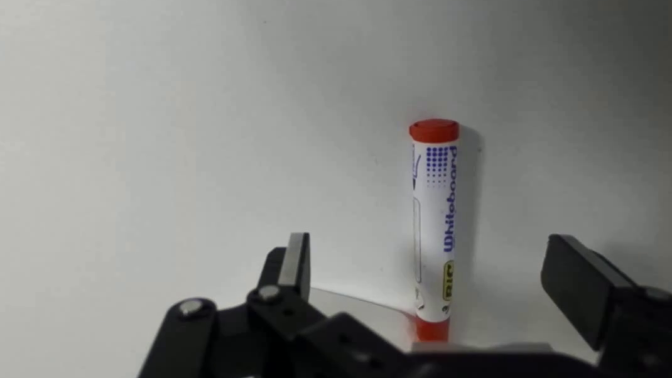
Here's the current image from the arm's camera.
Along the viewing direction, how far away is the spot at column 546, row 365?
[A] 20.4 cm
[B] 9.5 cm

B

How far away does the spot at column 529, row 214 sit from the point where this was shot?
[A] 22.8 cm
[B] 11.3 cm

A

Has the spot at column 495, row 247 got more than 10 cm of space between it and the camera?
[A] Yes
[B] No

A

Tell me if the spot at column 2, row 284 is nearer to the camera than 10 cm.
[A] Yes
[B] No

B

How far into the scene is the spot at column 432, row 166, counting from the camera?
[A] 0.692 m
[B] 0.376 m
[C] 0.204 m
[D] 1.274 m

C

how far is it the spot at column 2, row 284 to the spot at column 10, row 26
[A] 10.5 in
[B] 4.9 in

B

